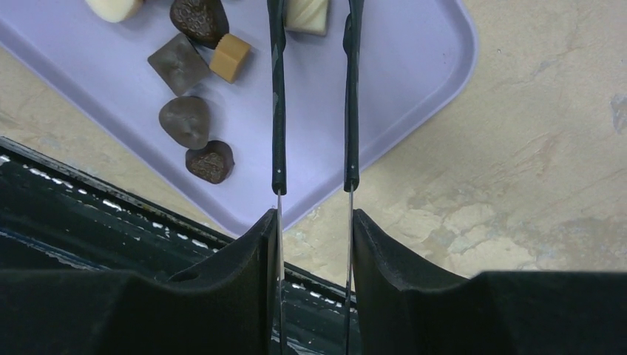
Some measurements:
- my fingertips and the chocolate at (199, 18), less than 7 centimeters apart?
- no
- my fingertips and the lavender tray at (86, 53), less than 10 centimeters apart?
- no
